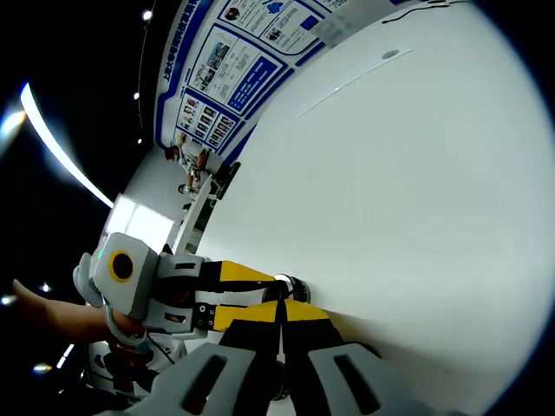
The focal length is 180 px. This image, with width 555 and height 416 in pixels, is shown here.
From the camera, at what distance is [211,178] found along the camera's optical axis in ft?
6.825

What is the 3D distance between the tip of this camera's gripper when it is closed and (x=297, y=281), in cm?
1.7

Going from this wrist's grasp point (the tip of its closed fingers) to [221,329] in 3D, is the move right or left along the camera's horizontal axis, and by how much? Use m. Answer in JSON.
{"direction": "left", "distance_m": 0.048}

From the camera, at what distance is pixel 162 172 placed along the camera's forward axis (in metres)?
3.831

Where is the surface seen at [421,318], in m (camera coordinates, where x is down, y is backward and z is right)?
(0.054, -0.063, 0.073)

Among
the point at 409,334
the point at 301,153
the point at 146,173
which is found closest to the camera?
the point at 409,334

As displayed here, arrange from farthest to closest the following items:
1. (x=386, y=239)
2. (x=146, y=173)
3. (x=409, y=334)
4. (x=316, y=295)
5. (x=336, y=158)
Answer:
(x=146, y=173) → (x=336, y=158) → (x=316, y=295) → (x=386, y=239) → (x=409, y=334)

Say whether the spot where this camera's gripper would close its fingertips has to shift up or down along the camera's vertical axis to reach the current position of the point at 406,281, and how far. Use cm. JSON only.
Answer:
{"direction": "up", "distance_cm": 2.4}

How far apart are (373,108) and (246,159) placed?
46.0 centimetres

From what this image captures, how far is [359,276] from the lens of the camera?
0.109 m

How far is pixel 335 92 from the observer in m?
0.281

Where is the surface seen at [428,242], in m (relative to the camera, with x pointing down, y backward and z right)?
(0.016, -0.079, 0.085)

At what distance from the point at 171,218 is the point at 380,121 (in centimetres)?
461.9

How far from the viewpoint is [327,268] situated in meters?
0.134

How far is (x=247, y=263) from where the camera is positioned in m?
0.242

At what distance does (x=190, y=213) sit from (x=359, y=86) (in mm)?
2094

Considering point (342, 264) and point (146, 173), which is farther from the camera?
point (146, 173)

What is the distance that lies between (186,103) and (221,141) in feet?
3.470

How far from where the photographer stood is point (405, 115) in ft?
0.416

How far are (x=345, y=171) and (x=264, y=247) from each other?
13.0 centimetres

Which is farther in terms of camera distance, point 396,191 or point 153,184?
point 153,184

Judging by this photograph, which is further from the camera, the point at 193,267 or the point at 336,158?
the point at 336,158

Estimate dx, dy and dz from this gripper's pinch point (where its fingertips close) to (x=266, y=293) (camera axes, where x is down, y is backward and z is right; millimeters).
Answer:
(3, -14, -16)

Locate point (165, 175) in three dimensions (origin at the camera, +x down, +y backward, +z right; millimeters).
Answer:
(-966, -3855, -2889)

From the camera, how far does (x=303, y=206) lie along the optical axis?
0.198 meters

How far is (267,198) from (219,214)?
0.924 feet

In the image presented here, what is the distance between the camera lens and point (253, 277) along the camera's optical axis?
0.454 ft
